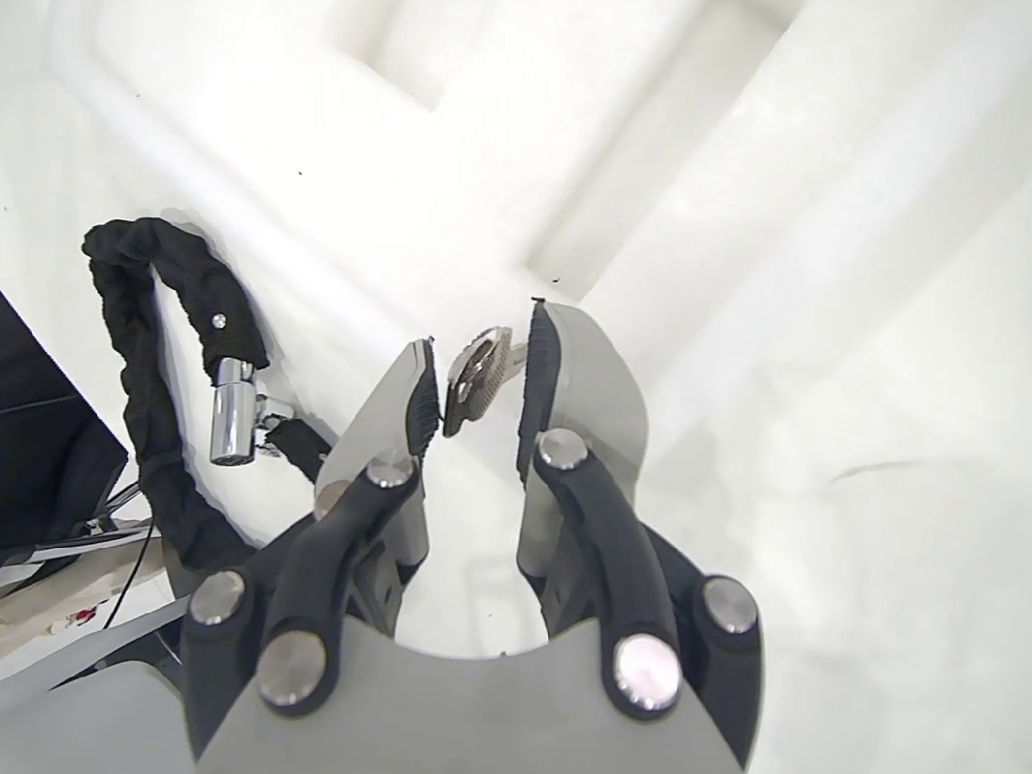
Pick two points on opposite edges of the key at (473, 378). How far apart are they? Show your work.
Actual size ~ 1.4 cm
Edge pixels: (453, 362), (495, 397)
Size in the image = sqrt((495 - 453)**2 + (397 - 362)**2) = 55 px
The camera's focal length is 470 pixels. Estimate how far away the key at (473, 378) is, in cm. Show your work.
Depth = focal length * actual size / size in the image = 470 * 1.4 / 55 = 12.0 cm
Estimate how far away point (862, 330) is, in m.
0.141
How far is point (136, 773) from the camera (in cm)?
31.2
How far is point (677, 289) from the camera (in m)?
0.131
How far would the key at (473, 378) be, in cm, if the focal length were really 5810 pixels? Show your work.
Depth = focal length * actual size / size in the image = 5810 * 1.4 / 55 = 147.9 cm
